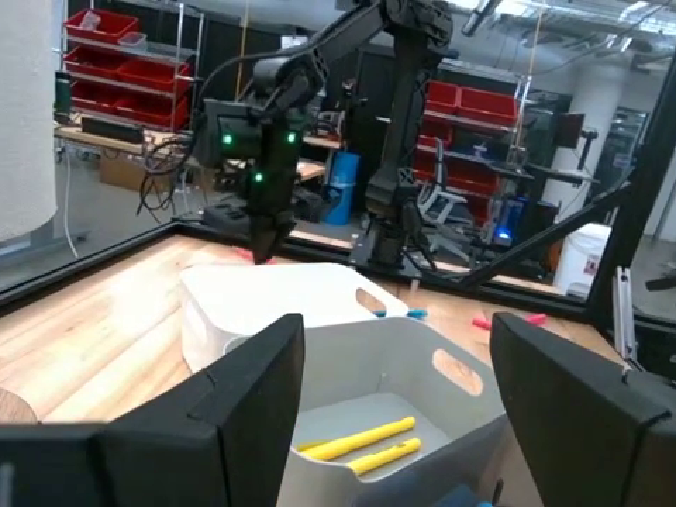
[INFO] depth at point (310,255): 79.4 cm
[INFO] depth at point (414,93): 68.4 cm
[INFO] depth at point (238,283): 46.6 cm
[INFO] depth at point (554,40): 435.0 cm
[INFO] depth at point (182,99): 472.1 cm
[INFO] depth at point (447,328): 62.4 cm
